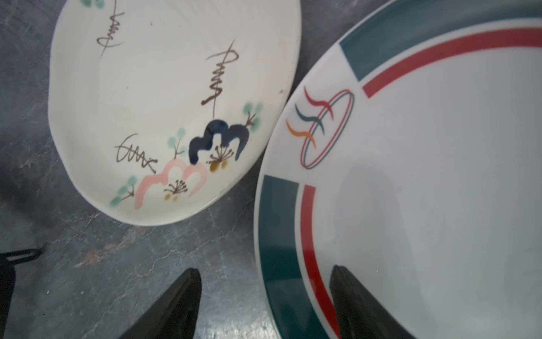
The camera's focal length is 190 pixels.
camera-to-pixel (188, 162) minus camera-to-pixel (346, 58)?
(1) 3.6 cm (2) 7.4 cm
(1) 3.6 cm
Guess how far pixel (360, 270) is from the lens.
(1) 9.9 cm (2) 1.1 cm (3) 4.8 cm (4) 2.3 cm
(1) 9.9 cm
how about pixel (346, 16), is it farther than 20 cm from the camera
(1) Yes (2) No
(2) No
In this picture, how far from the camera is the teal-rimmed plate at pixel (425, 176)?
(1) 19.8 cm (2) 9.3 cm
(2) 9.3 cm
What's the camera-distance offset of pixel (198, 77) beyond pixel (351, 94)?
(1) 6.5 cm (2) 3.4 cm
(2) 3.4 cm
Pixel (337, 86) is how far from the camera?
(1) 15.0 cm (2) 9.1 cm
(2) 9.1 cm
What's the 3D distance the teal-rimmed plate at pixel (425, 176) to pixel (360, 270)?
(1) 1.6 cm (2) 2.4 cm (3) 5.5 cm (4) 3.6 cm
(3) 5.5 cm
